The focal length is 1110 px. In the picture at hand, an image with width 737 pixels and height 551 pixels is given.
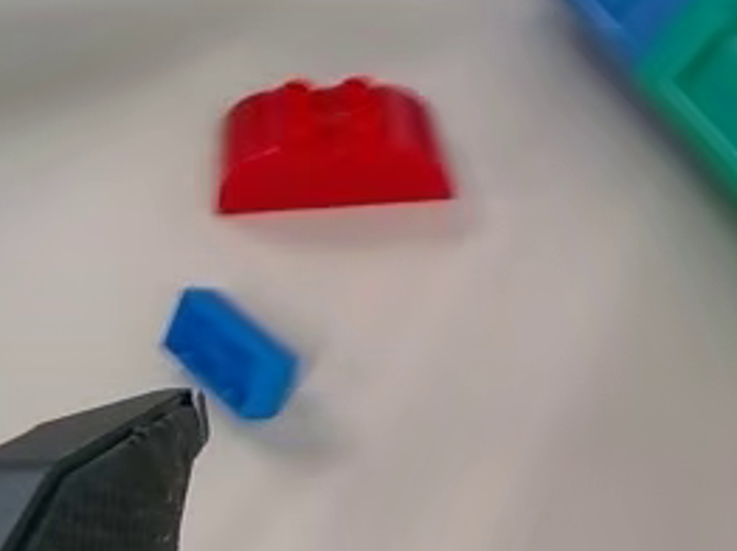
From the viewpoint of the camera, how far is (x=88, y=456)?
8.2 cm

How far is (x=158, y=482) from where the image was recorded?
0.093 metres

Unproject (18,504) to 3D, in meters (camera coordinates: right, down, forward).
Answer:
(-0.022, 0.015, 0.074)

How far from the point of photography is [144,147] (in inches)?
12.85

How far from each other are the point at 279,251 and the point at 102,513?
208 millimetres

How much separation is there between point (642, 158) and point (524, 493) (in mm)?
126

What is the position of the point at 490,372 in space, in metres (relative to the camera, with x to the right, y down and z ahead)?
(0.028, 0.022, 0.250)

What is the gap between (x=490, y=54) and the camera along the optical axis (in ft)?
1.188

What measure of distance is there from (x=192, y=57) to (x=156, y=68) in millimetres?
12

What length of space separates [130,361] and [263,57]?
14.0 centimetres

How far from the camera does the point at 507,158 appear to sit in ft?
1.038

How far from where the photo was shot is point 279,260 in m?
0.286

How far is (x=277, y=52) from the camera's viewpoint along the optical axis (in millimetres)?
368

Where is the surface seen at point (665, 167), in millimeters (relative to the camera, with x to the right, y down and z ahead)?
(84, -31, 307)

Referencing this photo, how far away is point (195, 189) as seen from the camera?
0.310 meters

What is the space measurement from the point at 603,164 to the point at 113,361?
5.62 inches

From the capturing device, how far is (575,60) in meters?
0.355
